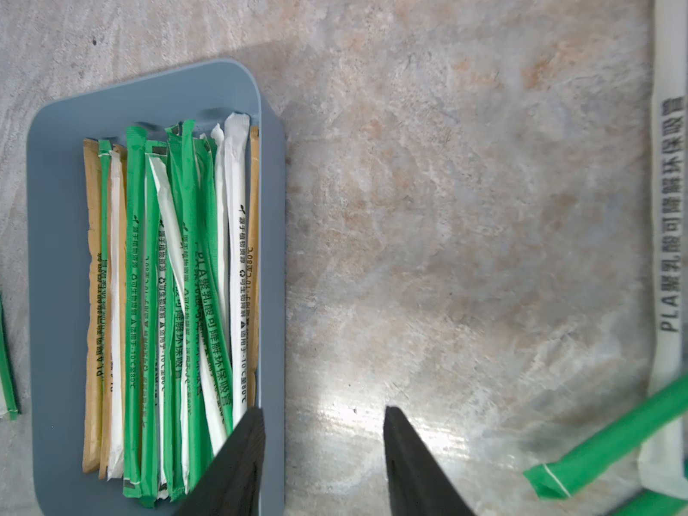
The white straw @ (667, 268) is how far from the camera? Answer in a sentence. From where the picture was taken, the white straw @ (667, 268) is about 0.131 m away.
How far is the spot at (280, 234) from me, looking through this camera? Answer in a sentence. Looking through the camera, the spot at (280, 234) is about 0.170 m away.
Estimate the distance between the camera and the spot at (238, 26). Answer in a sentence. The estimated depth of the spot at (238, 26) from the camera is 0.188 m.
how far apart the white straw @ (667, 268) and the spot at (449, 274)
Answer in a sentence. The actual distance between the white straw @ (667, 268) and the spot at (449, 274) is close to 0.086 m.
